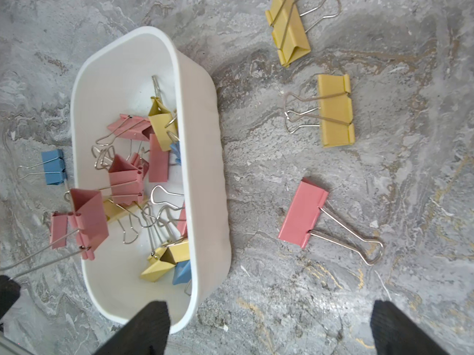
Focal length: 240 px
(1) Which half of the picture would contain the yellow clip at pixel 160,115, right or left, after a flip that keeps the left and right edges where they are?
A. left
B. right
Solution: A
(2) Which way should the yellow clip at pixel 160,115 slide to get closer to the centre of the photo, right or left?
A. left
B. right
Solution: B
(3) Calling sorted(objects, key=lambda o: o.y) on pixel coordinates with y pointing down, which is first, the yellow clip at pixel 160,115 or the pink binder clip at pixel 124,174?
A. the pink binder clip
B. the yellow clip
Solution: B
